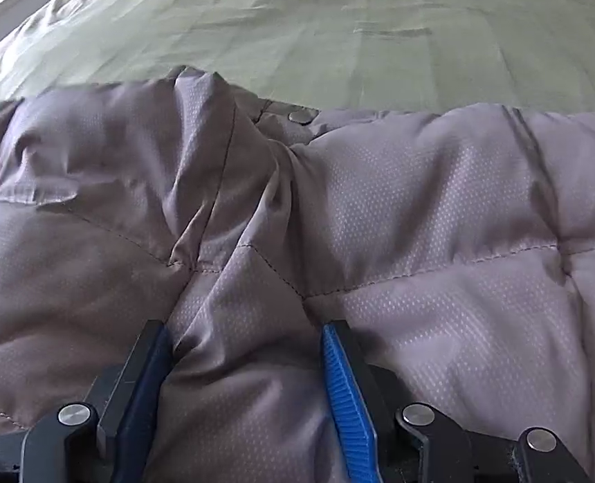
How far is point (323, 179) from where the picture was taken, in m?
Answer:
0.146 metres.
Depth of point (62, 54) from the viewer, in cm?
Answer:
42.6 centimetres.
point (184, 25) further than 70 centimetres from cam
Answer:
No.
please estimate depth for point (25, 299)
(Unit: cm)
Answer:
11.7 centimetres.
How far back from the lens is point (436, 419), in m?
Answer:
0.076 metres.
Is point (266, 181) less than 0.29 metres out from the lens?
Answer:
Yes.
